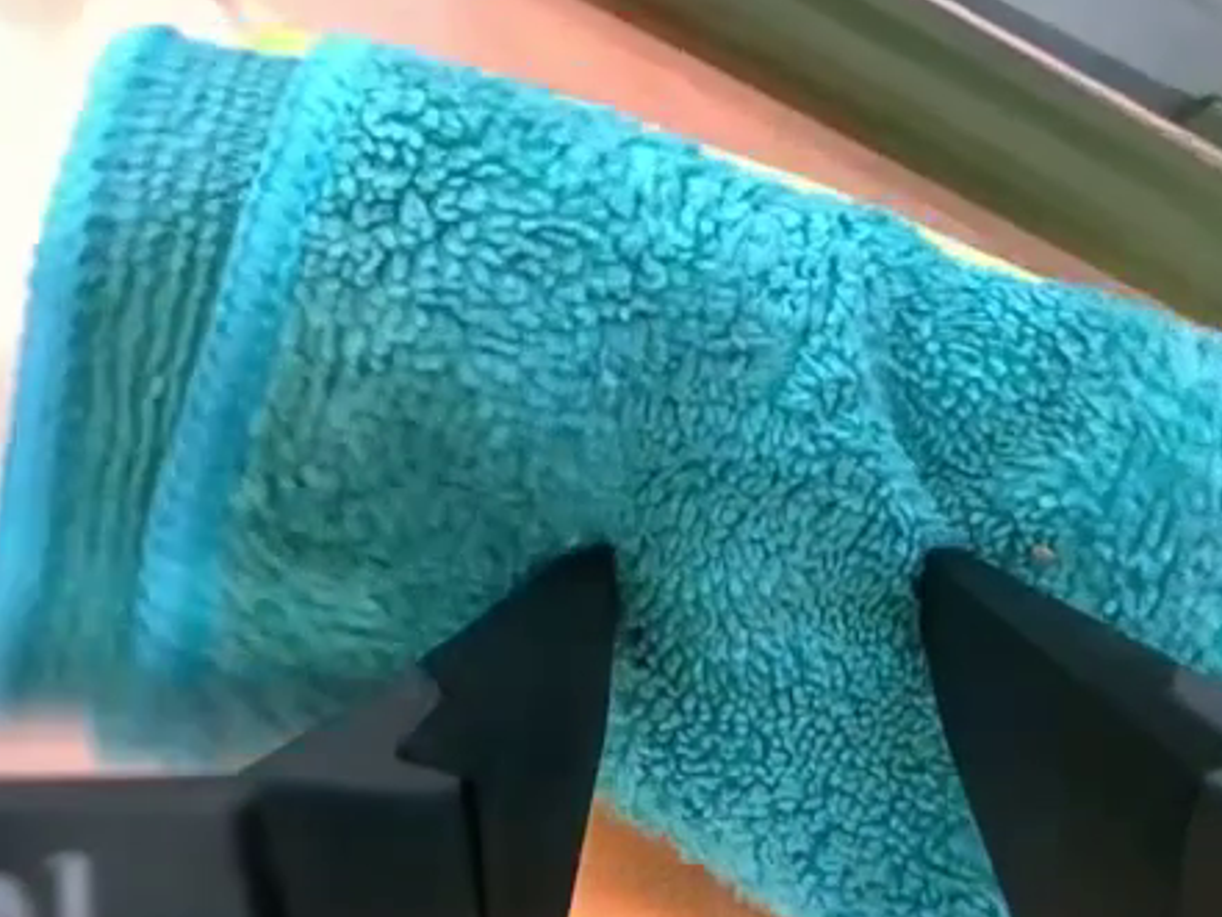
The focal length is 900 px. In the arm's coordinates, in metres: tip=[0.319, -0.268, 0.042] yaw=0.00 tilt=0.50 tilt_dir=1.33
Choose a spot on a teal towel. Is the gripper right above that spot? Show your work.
Teal towel: at (447, 336)
Spot straight below the gripper: (794, 588)
Error right in the image ≈ -0.040 m
Error up in the image ≈ 0.027 m
Image right, in the arm's axes = (cos(yaw), sin(yaw)) = (cos(0.00), sin(0.00)) = (1.000, 0.000)
Image up, in the arm's axes = (-sin(yaw), cos(yaw)) = (0.000, 1.000)
Move = error right · image right + error up · image up = -0.040 · (1.000, 0.000) + 0.027 · (0.000, 1.000) = (-0.040, 0.027) m
Target = tip + move = (0.319, -0.268) + (-0.040, 0.027) = (0.279, -0.241) m
Length of the move = √((-0.040)² + 0.027²) = 0.048 m
Lined up (within 0.02 m)? 0.048 ≥ 0.02, so no
